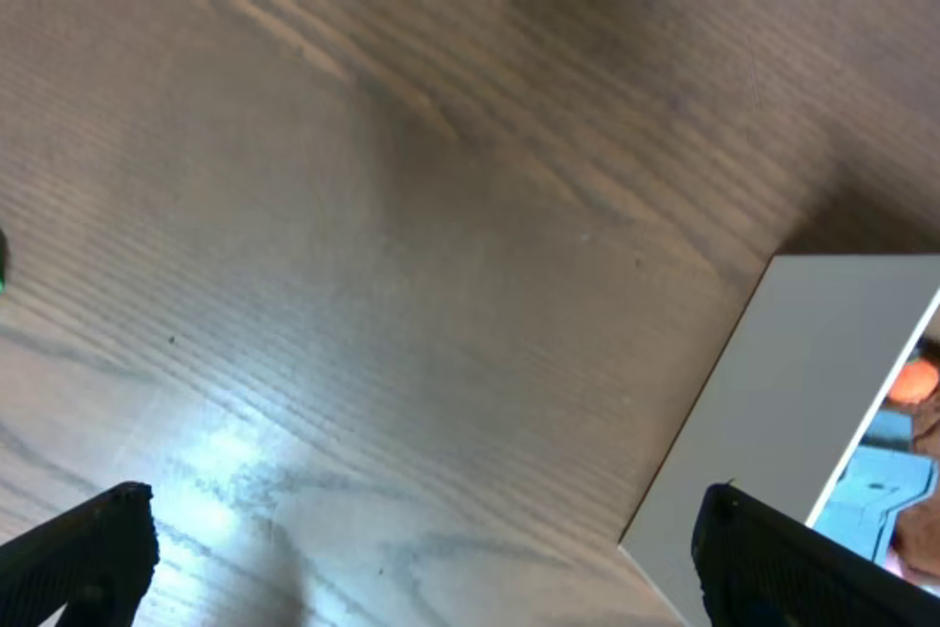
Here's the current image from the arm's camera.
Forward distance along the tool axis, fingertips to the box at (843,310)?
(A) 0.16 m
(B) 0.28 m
A

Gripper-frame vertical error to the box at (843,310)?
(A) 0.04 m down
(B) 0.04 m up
A

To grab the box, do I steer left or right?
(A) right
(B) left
A

